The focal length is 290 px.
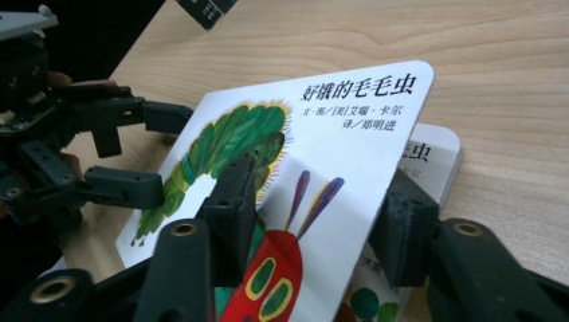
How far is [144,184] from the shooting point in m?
0.169

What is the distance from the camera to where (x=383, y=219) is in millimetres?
78

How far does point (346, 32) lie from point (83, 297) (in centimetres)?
19.4

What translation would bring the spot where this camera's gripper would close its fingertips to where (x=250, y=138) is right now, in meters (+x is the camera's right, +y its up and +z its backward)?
(-0.025, 0.017, -0.024)

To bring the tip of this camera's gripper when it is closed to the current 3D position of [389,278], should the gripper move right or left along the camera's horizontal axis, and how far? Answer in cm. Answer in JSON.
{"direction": "right", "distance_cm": 1.9}

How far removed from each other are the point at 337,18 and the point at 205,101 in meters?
0.110

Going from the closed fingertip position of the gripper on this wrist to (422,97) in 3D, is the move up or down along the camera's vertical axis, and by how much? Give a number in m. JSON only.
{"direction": "up", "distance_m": 0.024}

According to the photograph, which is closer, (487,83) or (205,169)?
(487,83)

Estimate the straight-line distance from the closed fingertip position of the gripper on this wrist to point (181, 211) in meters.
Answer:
0.082

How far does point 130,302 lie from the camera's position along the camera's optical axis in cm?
6.0

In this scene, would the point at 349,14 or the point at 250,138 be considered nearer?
the point at 250,138

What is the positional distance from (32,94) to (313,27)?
191mm

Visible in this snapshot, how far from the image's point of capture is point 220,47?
290 millimetres

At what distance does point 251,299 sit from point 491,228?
8.6cm

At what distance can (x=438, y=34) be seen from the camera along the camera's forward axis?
0.151 metres

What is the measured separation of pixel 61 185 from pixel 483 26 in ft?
0.749

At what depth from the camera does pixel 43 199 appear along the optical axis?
0.157 meters

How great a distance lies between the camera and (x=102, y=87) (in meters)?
0.226

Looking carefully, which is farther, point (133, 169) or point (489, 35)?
point (133, 169)

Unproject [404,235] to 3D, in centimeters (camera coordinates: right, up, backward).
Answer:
(2.9, -1.8, -6.9)

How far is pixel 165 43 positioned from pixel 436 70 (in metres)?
0.360

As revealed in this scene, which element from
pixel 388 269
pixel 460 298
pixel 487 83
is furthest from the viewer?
pixel 487 83

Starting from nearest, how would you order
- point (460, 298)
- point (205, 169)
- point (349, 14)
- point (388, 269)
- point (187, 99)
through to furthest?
point (460, 298), point (388, 269), point (205, 169), point (349, 14), point (187, 99)

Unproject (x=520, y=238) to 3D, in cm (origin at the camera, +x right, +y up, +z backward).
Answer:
(7.9, -2.6, -9.7)

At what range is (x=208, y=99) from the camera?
8.14 inches

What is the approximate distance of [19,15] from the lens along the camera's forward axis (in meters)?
0.168

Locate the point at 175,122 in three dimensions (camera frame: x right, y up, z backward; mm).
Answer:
(-86, 30, -231)
